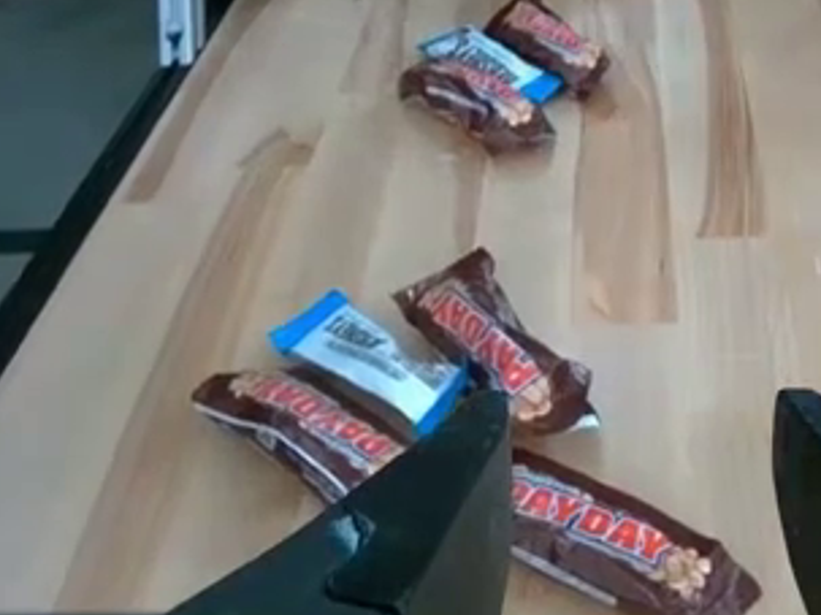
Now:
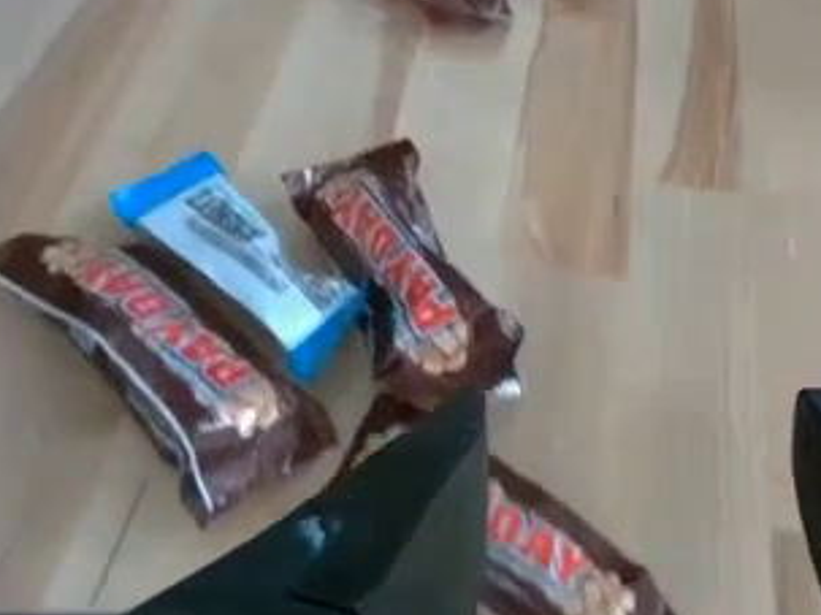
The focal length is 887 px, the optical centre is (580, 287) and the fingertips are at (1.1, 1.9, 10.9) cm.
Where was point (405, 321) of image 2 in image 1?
[499, 384]
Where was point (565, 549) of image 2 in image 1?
[648, 534]
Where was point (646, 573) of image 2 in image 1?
[719, 545]
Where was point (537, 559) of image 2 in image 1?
[624, 543]
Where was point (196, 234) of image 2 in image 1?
[335, 350]
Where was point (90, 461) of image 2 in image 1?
[283, 527]
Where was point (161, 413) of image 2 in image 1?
[329, 480]
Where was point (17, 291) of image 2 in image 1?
[215, 414]
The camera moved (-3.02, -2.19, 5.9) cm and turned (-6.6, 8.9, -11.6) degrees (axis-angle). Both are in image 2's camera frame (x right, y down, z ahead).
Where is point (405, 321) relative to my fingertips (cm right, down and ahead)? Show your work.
Match in image 1: (499, 384)
Lens distortion: small
Corrected for the turn = (499, 384) rotated by (6.6, -8.9, 11.6) degrees = (350, 250)
Parallax in y = 250 − 321 = -71 px
Pixels from centre = 250 − 287 = -37 px
Depth = (focal length × move down − pixels from centre × move ahead) / parallax = (887 × (-2.19) − (-37) × 5.9) / (-71) = (-1942.53 − (-218.3)) / (-71) = -1724.23 / (-71) = 24.3 cm
Right of the camera = (x − centre x) × depth / focal length = (405 − 580) × 24.3 / 887 = -4.8 cm
Down from the camera = (y − centre y) × depth / focal length = (321 − 287) × 24.3 / 887 = 0.9 cm
From the fingertips = (right, down, depth) − fingertips = (-4.8, 0.9, 24.3) − (1.1, 1.9, 10.9) = (-5.9, -1.0, 13.4) cm
If I closed now, would that point be between the fingertips? no
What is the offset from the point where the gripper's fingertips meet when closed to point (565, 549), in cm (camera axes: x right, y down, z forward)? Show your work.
Match in image 1: (648, 534)
Lens distortion: small
Corrected for the turn = (648, 534) rotated by (6.6, -8.9, 11.6) degrees = (471, 423)
Parallax in y = 423 − 549 = -126 px
Pixels from centre = 423 − 287 = 136 px
Depth = (focal length × move down − pixels from centre × move ahead) / parallax = (887 × (-2.19) − 136 × 5.9) / (-126) = (-1942.53 − 802.4) / (-126) = -2744.93 / (-126) = 21.8 cm
Right of the camera = (x − centre x) × depth / focal length = (565 − 580) × 21.8 / 887 = -0.4 cm
Down from the camera = (y − centre y) × depth / focal length = (549 − 287) × 21.8 / 887 = 6.4 cm
From the fingertips = (right, down, depth) − fingertips = (-0.4, 6.4, 21.8) − (1.1, 1.9, 10.9) = (-1.5, 4.5, 10.9) cm
If I closed now, would that point be between the fingertips? no
